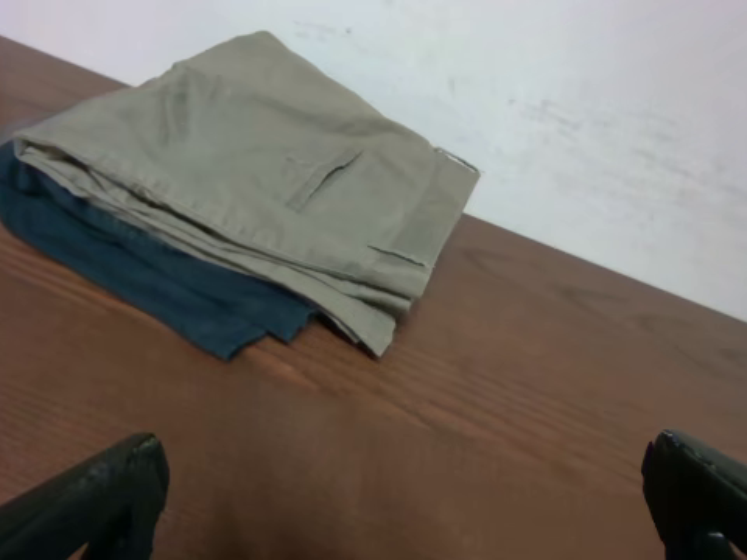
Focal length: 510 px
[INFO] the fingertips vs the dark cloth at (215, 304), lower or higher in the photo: lower
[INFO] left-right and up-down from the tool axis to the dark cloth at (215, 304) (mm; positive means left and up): (121, -81)
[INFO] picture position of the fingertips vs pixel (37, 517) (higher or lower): higher
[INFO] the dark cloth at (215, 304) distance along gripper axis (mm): 208
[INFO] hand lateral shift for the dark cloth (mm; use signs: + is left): 121
